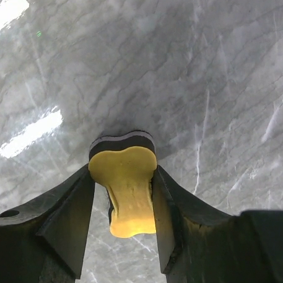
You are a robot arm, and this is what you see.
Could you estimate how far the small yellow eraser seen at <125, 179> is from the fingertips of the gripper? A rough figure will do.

14 mm.

